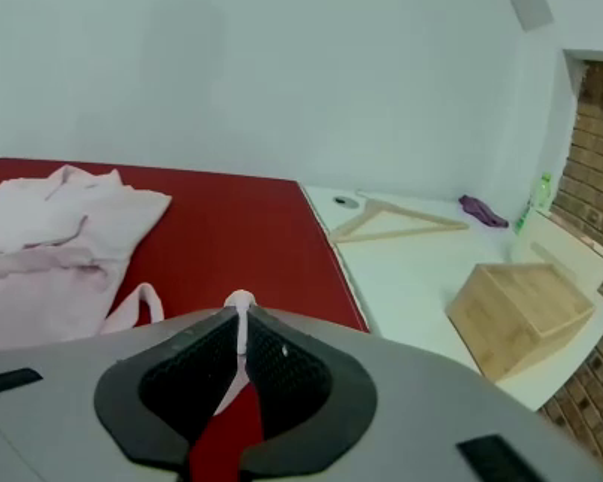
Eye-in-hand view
Check: the spot at <57, 36> nearer than 10 cm to camera? (yes/no)
Answer:
no
How far is the spot at <100, 69> from where the picture was taken? Use cm.
Answer:
34.2 cm
Of the spot at <69, 333> and the spot at <269, 36>, which one is farther from the camera?
Answer:
the spot at <269, 36>
How far apart, point to point, are the spot at <381, 239> and the spot at <57, 36>? Use cm.
Answer:
102.9 cm
